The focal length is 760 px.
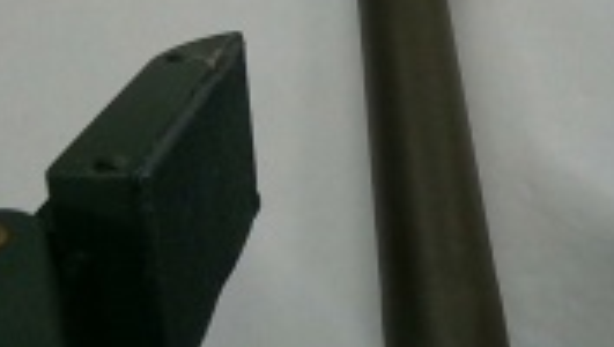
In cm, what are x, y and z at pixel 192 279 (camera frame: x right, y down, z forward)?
(-1.2, 1.1, 8.5)

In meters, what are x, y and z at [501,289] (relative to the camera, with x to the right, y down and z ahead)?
(0.034, 0.020, 0.131)

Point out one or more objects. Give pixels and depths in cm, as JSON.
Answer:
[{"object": "comb", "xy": [424, 32], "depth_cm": 14.6}]

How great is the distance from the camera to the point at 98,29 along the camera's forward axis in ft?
0.626

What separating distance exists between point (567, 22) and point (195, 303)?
4.09 inches

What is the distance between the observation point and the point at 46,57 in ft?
0.628

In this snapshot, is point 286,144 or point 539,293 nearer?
point 539,293

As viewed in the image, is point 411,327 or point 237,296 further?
point 237,296

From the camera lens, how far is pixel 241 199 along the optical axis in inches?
3.92

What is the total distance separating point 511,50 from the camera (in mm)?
152

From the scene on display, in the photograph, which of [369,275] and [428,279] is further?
[369,275]

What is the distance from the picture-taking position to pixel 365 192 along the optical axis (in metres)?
0.148

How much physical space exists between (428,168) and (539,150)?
0.027 m

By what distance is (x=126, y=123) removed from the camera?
3.26 inches

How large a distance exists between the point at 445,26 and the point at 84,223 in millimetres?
94

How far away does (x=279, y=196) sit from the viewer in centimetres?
15.3

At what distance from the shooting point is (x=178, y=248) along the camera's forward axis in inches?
3.19

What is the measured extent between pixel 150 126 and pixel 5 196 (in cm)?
10.5
